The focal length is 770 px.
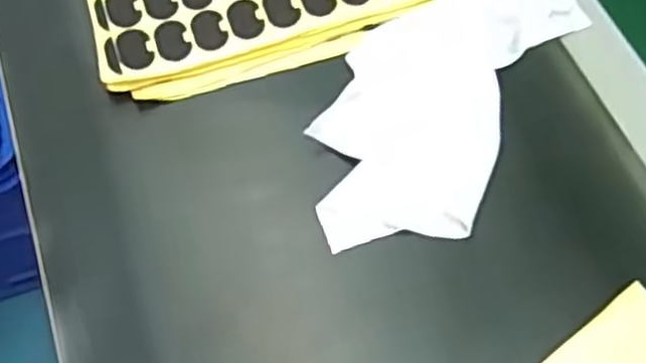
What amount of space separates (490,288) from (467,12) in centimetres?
15.7

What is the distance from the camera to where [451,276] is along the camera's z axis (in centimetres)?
37.9

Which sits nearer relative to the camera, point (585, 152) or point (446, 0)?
point (585, 152)

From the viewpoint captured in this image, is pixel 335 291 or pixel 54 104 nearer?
pixel 335 291

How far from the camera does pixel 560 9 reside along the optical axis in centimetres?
43.9

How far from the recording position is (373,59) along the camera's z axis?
42.8 centimetres

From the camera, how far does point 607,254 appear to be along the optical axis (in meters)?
0.369

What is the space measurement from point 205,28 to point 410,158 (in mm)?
145

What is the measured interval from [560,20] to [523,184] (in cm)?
10.8

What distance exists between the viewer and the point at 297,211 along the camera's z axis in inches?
15.72

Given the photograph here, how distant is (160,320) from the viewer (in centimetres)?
38.7

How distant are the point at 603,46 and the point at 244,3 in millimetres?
207

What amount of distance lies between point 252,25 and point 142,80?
7.1 centimetres

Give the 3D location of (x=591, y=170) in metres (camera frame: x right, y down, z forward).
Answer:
(0.133, -0.006, 0.387)

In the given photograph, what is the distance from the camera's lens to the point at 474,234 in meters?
0.386

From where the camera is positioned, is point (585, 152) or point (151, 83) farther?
point (151, 83)

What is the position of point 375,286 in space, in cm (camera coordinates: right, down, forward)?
(2.6, 5.1, 38.1)

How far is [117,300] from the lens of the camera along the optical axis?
1.291ft

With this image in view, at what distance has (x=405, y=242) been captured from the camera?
38.8 cm

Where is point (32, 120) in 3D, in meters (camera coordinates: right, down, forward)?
(-0.168, -0.036, 0.444)

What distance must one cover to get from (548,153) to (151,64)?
0.728ft
